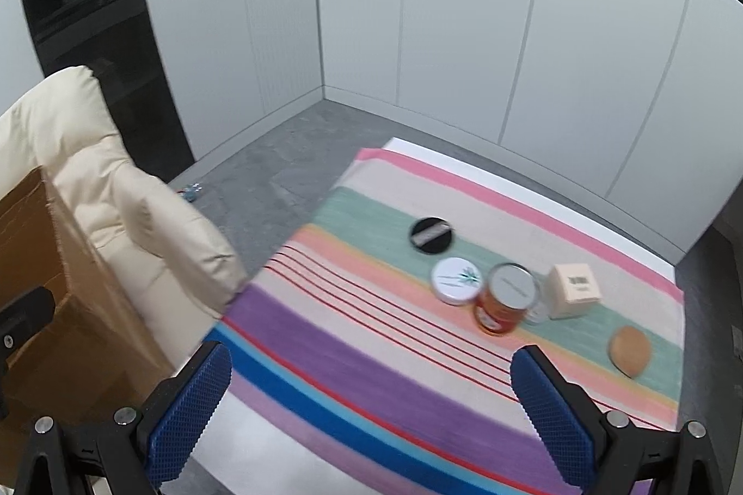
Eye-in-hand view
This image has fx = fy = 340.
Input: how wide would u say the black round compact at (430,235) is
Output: 57mm
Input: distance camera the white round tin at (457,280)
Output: 362mm
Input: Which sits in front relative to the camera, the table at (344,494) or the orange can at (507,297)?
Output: the table
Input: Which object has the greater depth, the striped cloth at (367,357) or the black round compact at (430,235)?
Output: the black round compact
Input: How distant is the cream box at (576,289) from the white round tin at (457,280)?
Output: 139mm
